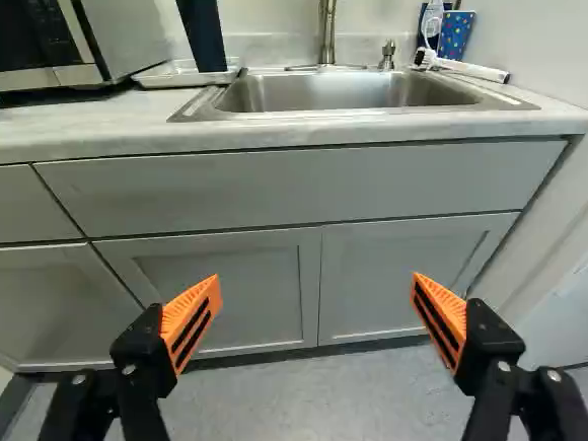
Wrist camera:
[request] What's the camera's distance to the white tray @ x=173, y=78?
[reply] 57.7 centimeters or so.
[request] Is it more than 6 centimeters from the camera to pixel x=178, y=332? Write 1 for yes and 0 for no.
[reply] 1
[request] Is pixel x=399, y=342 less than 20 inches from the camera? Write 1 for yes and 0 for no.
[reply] 0
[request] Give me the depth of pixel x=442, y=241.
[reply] Depth: 57.5 centimeters.
